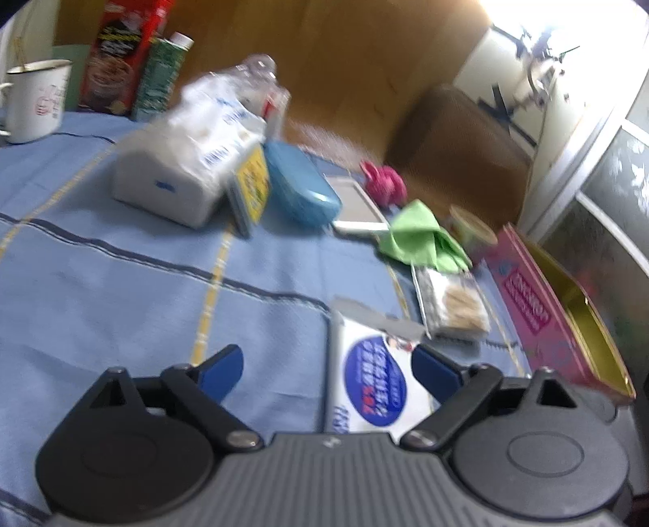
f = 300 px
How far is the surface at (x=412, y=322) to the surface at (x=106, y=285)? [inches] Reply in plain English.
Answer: Straight line: 8.4 inches.
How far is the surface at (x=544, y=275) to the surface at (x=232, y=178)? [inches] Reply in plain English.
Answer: Straight line: 26.7 inches.
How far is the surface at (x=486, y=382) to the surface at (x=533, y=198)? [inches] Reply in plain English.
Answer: Straight line: 32.7 inches.
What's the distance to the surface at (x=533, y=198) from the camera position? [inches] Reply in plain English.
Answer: Around 26.9 inches.
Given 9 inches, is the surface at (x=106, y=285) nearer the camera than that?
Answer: yes
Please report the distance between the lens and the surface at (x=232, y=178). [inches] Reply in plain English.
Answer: Its depth is about 8.0 inches.
